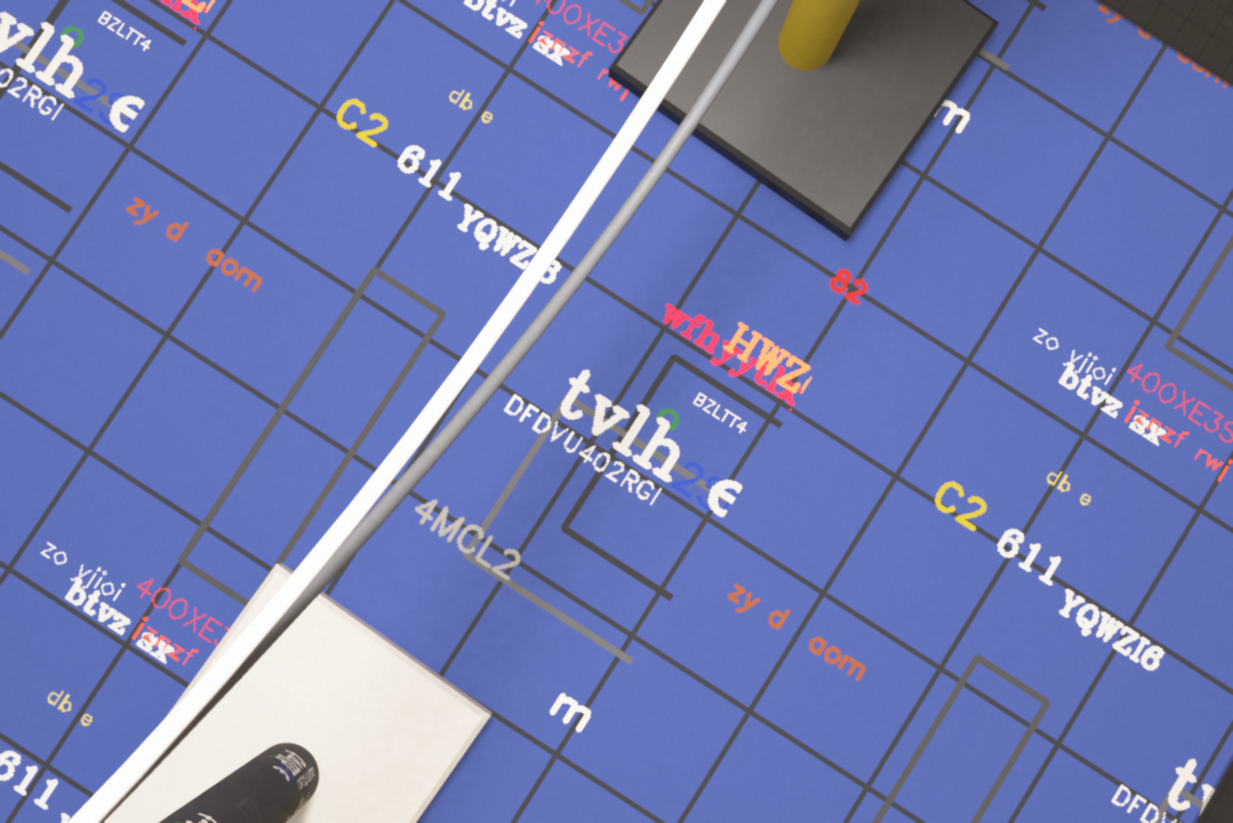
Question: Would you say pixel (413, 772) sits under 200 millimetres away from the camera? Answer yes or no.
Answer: no

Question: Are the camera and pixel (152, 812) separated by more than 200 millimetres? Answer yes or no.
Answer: yes

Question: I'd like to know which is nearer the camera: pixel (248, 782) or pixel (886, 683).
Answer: pixel (248, 782)

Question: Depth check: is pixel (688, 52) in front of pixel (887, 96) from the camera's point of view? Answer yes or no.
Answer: yes

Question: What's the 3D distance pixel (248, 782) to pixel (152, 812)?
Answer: 102 millimetres

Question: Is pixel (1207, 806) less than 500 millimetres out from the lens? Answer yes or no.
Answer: no

